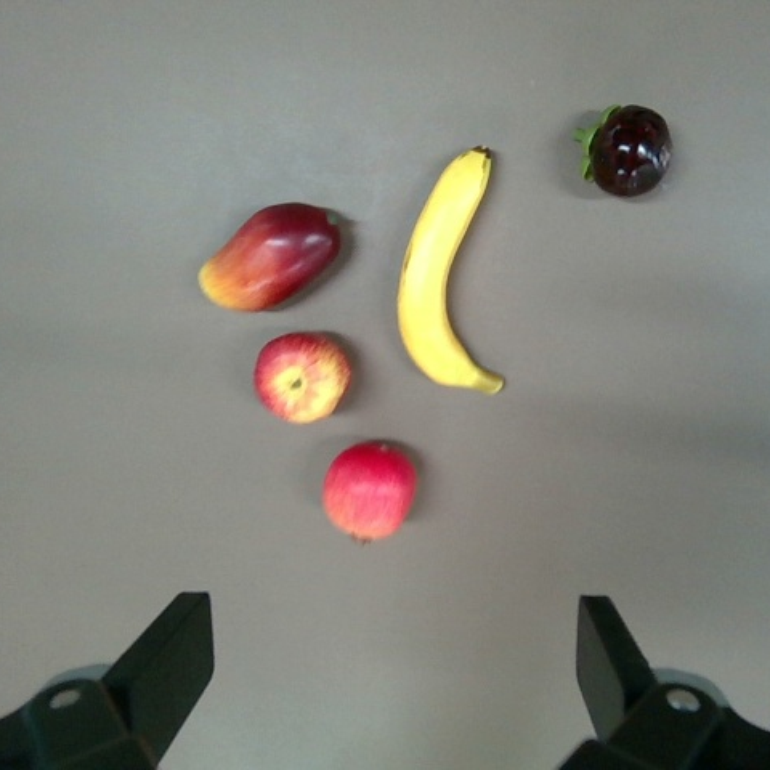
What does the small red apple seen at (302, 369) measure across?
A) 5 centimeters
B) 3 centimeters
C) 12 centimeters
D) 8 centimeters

D)

